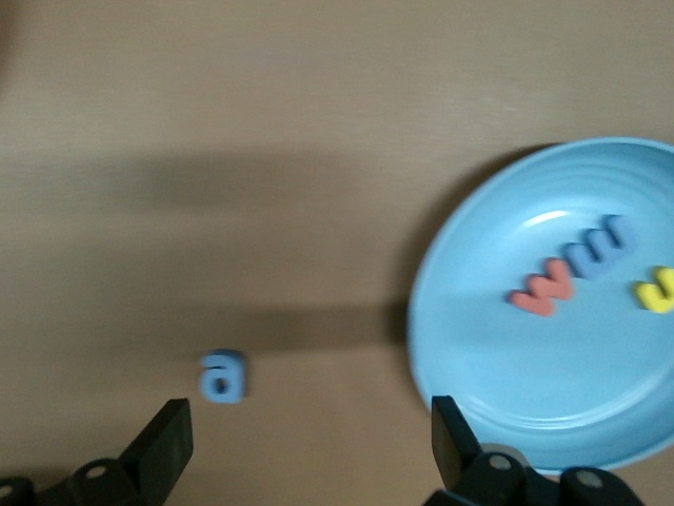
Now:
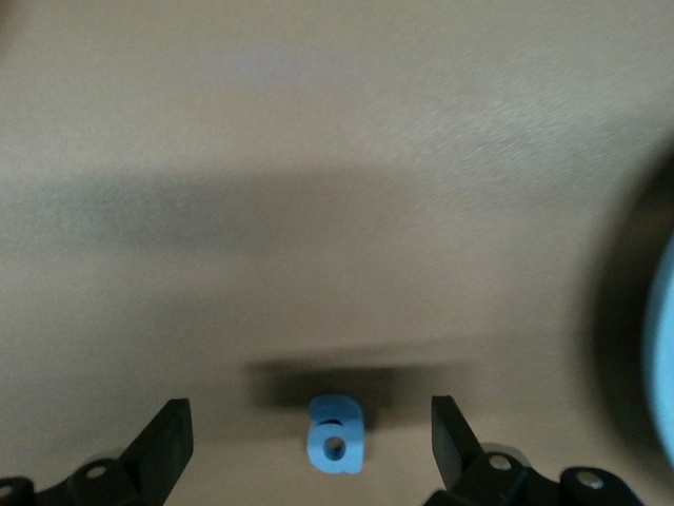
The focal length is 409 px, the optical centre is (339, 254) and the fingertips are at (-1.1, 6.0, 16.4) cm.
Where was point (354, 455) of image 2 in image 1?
[235, 391]
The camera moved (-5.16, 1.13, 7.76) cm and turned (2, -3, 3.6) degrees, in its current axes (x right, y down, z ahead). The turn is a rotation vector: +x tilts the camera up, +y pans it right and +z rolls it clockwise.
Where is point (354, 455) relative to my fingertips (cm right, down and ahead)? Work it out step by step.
Same point in image 1: (235, 391)
Lens distortion: small
Without the rotation = (235, 391) rotated by (-2, 3, -3.6) degrees = (266, 411)
Disparity in x = 266 − 354 = -88 px
Pixels from centre = 266 − 339 = -73 px
Depth = (focal length × move right − pixels from centre × move ahead) / disparity = (409 × (-5.16) − (-73) × 7.76) / (-88) = (-2110.44 − (-566.48)) / (-88) = -1543.96 / (-88) = 17.5 cm
Right of the camera = (x − centre x) × depth / focal length = (354 − 339) × 17.5 / 409 = 0.6 cm
Down from the camera = (y − centre y) × depth / focal length = (455 − 254) × 17.5 / 409 = 8.6 cm
From the fingertips = (right, down, depth) − fingertips = (0.6, 8.6, 17.5) − (-1.1, 6.0, 16.4) = (1.7, 2.6, 1.1) cm
Would closing now pinch that exact spot? no
